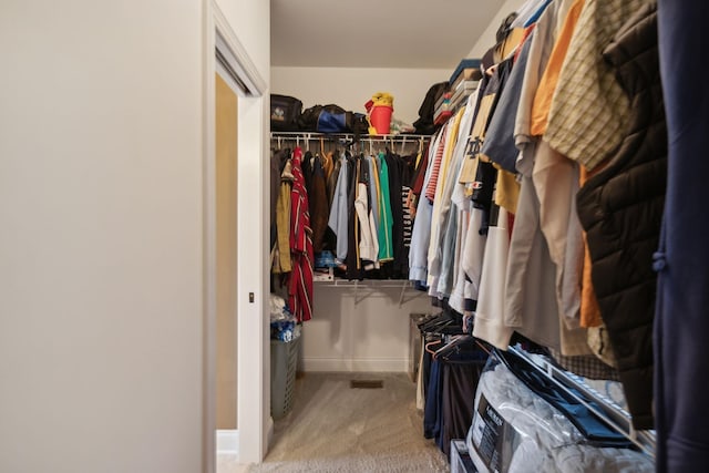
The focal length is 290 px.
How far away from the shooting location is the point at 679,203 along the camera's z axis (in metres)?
0.41

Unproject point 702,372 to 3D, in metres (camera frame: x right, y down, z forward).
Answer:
(0.48, 0.19, 0.40)

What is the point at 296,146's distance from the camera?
2205 mm

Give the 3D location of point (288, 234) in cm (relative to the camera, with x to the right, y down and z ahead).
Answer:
(-43, -1, 191)

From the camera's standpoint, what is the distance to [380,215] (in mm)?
2012

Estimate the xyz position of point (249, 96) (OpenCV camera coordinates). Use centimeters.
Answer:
(-56, -74, 154)

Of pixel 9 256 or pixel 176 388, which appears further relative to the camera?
pixel 176 388

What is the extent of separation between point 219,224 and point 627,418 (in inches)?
69.1

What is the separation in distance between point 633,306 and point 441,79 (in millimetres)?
2517

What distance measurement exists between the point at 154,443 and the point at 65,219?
56 centimetres

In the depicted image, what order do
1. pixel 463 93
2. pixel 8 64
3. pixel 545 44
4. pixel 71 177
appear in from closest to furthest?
pixel 8 64 → pixel 71 177 → pixel 545 44 → pixel 463 93

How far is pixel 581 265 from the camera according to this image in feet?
1.95

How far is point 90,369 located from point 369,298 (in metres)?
2.19

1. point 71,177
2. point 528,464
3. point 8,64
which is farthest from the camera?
point 528,464

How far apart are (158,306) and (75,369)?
213 mm

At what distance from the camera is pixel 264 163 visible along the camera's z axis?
1.57 metres

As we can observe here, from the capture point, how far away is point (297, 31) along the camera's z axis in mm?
2035

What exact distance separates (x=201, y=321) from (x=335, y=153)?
1.65 meters

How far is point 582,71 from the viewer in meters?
0.55

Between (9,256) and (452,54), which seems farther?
(452,54)

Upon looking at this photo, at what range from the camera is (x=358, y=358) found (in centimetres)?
260

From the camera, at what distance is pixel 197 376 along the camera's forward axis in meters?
0.86

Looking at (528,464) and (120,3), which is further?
(528,464)
